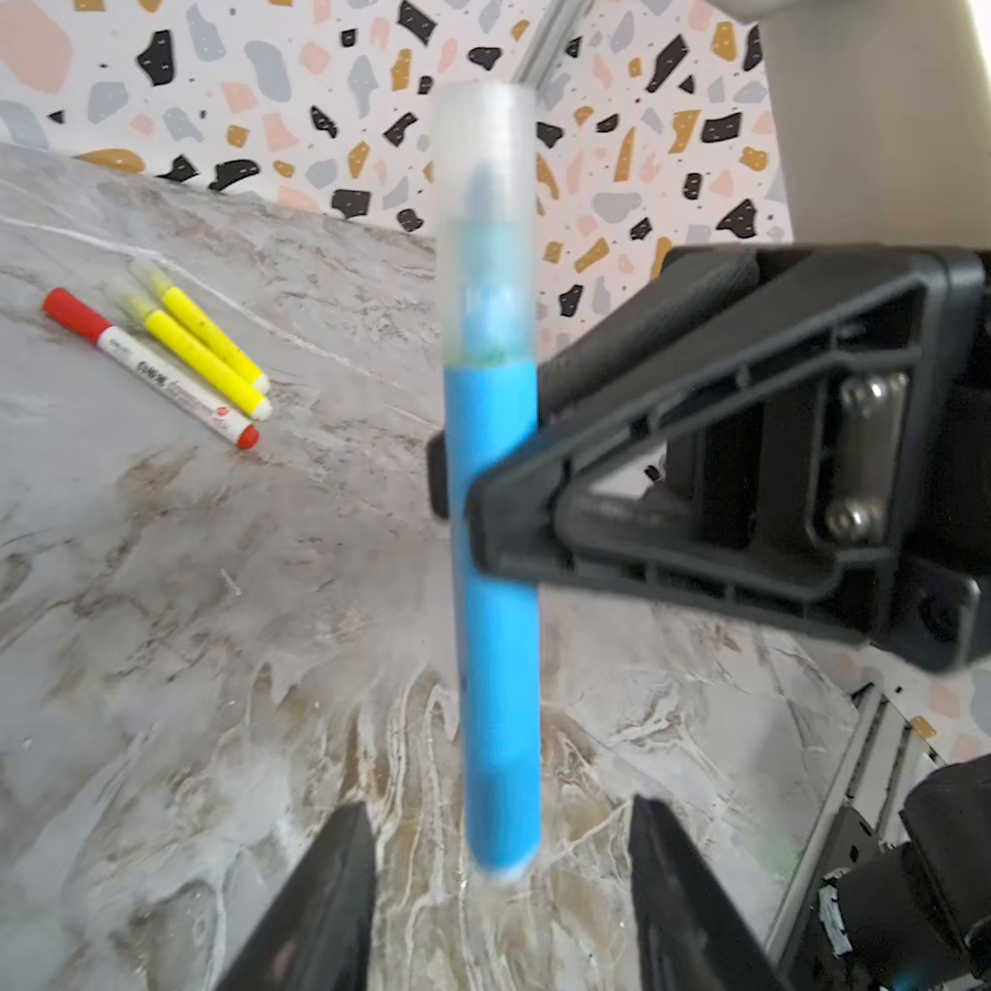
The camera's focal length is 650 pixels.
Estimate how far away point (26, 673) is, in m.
0.26
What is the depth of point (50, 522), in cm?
30.9
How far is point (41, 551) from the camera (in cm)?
29.8
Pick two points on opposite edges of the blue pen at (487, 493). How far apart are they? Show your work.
Actual span ≈ 12.9 cm
Endpoints: (483, 84), (492, 875)
Span in the image = √((492 - 483)² + (875 - 84)²) = 791 px
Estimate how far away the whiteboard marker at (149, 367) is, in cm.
37.1
